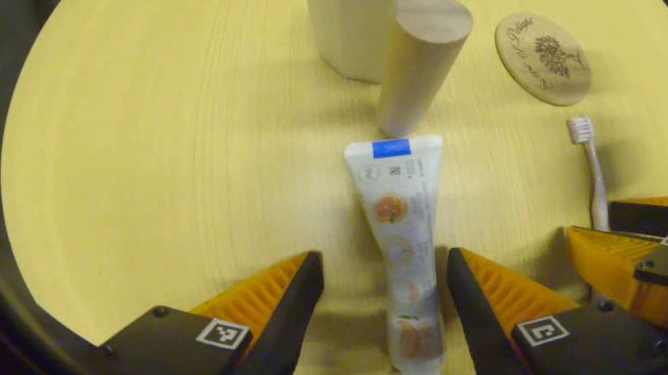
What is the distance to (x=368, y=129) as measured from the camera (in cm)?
18.3

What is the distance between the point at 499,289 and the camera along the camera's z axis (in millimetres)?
105

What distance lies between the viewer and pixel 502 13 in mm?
176

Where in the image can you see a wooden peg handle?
(424,62)

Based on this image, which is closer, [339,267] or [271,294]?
[271,294]

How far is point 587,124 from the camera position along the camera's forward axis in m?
0.159

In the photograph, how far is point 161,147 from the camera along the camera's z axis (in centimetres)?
19.2

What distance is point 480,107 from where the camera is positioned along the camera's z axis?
0.177m

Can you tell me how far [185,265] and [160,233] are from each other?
0.108ft

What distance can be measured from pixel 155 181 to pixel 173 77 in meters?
0.094

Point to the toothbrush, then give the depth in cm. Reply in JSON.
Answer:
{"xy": [592, 170], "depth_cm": 15.9}

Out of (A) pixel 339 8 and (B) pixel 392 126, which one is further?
(B) pixel 392 126

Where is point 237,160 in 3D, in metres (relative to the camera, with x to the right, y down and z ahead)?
(-0.066, -0.019, 0.187)

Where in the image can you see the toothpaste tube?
[401,233]

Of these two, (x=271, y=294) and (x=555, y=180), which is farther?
(x=555, y=180)

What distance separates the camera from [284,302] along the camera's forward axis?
11.4 cm

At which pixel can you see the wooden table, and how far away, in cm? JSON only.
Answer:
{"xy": [167, 125], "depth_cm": 19.2}

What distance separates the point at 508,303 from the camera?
92 mm

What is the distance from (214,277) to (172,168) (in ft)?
0.302

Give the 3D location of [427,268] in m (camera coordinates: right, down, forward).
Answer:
(0.051, 0.055, 0.155)

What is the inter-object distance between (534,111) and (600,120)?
0.261 feet
